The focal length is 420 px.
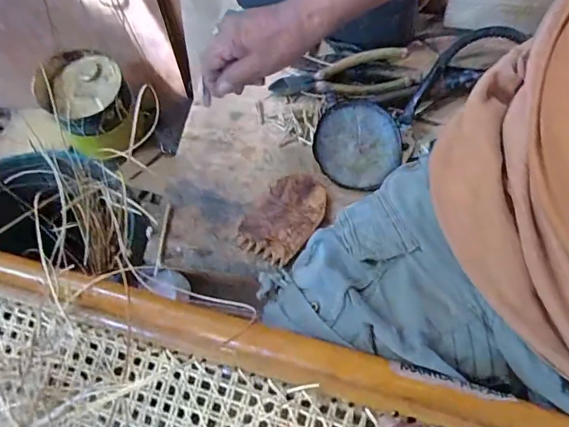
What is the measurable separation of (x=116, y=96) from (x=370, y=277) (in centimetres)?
66.1

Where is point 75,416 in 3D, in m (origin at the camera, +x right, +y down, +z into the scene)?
(-0.170, 0.165, 0.345)

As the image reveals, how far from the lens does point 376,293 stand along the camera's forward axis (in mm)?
331

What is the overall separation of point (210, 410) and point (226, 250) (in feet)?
0.55

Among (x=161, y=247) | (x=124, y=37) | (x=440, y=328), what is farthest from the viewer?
(x=124, y=37)

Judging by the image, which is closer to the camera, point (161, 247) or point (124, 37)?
point (161, 247)

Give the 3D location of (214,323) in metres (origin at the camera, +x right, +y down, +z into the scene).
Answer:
(-0.058, 0.091, 0.349)

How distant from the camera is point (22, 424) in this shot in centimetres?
34.7

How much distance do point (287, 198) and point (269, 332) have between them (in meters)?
0.16

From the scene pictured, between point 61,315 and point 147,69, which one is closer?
point 61,315

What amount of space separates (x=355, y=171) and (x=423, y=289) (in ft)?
0.61

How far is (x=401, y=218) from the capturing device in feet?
1.11

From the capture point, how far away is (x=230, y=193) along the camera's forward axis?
1.590 feet

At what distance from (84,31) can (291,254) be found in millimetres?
768

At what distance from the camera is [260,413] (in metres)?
0.33

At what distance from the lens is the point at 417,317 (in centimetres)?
31.7

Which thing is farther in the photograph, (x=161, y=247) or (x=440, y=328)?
(x=161, y=247)

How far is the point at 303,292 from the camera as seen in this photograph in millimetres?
362

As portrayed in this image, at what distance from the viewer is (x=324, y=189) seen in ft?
1.54

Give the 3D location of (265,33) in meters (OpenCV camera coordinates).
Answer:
(-0.017, -0.159, 0.374)

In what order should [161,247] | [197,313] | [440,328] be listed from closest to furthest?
1. [440,328]
2. [197,313]
3. [161,247]

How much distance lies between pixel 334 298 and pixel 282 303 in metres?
0.05

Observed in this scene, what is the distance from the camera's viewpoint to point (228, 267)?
0.45 m
